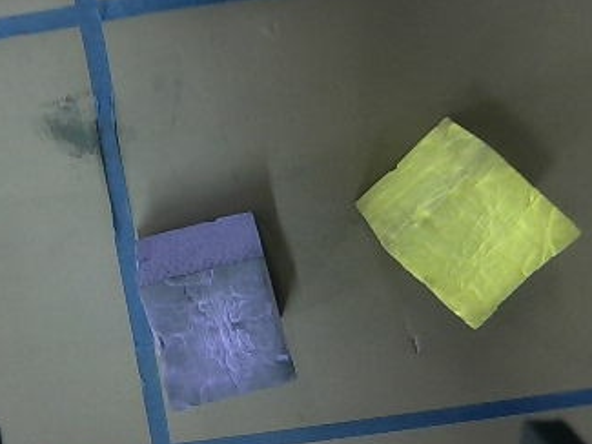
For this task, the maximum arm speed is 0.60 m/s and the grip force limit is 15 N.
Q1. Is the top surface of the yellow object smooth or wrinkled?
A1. The top surface of the yellow object is wrinkled.

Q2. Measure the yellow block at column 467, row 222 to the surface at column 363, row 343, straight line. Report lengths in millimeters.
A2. ~109 mm

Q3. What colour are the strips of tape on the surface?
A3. Blue.

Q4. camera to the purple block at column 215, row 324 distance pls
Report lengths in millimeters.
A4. ~375 mm

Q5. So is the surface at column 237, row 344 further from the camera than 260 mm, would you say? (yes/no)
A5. yes

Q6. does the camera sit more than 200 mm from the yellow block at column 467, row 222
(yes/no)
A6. yes

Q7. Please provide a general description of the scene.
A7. Two block-like objects, one purple and one yellow, rest on a greyish-beige surface marked with strips of blue tape. The purple object is on the left beside a strip of tape, while the yellow object is on the right and turned at an angle. A dark smudge is visible on the surface near the upper left.

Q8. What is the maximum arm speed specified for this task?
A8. The maximum arm speed is 0.60 m/s.

